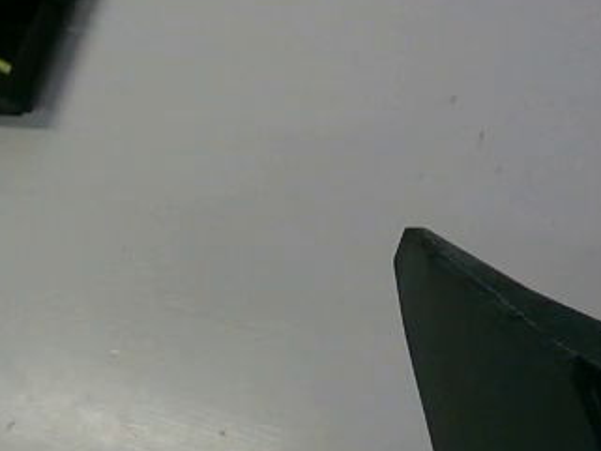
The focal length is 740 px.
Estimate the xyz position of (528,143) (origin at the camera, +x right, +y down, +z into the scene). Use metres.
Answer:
(0.156, -0.058, 0.524)

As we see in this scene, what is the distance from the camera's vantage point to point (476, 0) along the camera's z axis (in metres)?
0.58

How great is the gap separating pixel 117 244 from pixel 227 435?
0.16m

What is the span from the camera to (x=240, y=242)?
0.52 meters

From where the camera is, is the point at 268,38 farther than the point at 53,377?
Yes

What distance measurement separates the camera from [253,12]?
2.004 ft

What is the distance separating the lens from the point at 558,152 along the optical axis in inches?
20.38

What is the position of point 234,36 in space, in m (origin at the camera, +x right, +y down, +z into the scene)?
(-0.055, -0.159, 0.603)

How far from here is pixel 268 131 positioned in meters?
0.56

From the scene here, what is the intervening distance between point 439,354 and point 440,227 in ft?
1.27

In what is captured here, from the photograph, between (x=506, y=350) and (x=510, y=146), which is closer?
(x=506, y=350)

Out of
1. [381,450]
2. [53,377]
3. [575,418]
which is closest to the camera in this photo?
[575,418]

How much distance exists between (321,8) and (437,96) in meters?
0.13

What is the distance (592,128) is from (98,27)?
0.41 metres

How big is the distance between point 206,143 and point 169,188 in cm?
4.6

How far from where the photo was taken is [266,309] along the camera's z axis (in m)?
0.50

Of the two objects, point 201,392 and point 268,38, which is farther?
point 268,38

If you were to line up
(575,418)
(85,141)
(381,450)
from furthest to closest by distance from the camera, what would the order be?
(85,141), (381,450), (575,418)

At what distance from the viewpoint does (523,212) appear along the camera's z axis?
1.652 ft

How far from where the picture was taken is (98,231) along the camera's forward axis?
54.2cm

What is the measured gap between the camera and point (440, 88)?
552 millimetres

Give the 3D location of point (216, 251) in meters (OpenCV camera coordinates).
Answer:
(-0.060, 0.018, 0.522)

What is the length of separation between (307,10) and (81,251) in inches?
10.60
